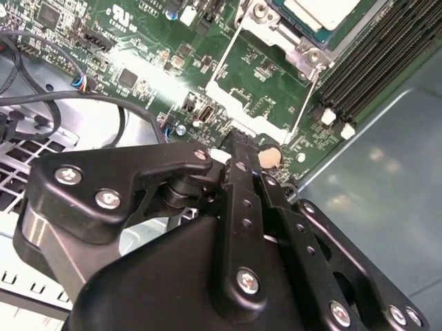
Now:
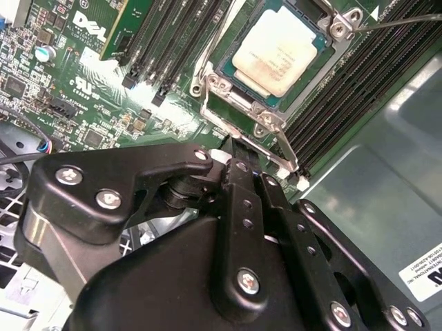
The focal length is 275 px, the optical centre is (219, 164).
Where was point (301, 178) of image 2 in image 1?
[346, 125]
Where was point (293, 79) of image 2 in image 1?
[347, 11]
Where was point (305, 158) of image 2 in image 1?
[352, 104]
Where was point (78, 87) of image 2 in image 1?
[115, 17]
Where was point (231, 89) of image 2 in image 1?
[278, 22]
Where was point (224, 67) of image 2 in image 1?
out of view
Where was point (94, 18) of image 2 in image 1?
out of view
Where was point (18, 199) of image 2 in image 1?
[48, 146]
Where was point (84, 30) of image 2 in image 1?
out of view
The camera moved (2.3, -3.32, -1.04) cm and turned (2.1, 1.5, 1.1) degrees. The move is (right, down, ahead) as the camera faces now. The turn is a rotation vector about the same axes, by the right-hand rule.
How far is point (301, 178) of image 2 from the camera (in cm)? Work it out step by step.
Same point in image 1: (346, 125)
Lens distortion: small
Without the rotation = (346, 125) rotated by (-2.1, -1.5, -1.1) degrees = (336, 133)
Parallax in y = 133 − 178 = -45 px
Pixels from centre = 133 − 164 = -31 px
Depth = (focal length × move down − pixels from centre × move ahead) ÷ parallax = (275 × (-3.32) − (-31) × (-1.04)) ÷ (-45) = (-913 − 32.24) ÷ (-45) = -945.24 ÷ (-45) = 21.0 cm
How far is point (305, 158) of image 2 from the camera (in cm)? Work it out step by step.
Same point in image 1: (352, 104)
Lens distortion: small
Without the rotation = (352, 104) rotated by (-2.1, -1.5, -1.1) degrees = (341, 113)
Parallax in y = 113 − 158 = -45 px
Pixels from centre = 113 − 164 = -51 px
Depth = (focal length × move down − pixels from centre × move ahead) ÷ parallax = (275 × (-3.32) − (-51) × (-1.04)) ÷ (-45) = (-913 − 53.04) ÷ (-45) = -966.04 ÷ (-45) = 21.5 cm
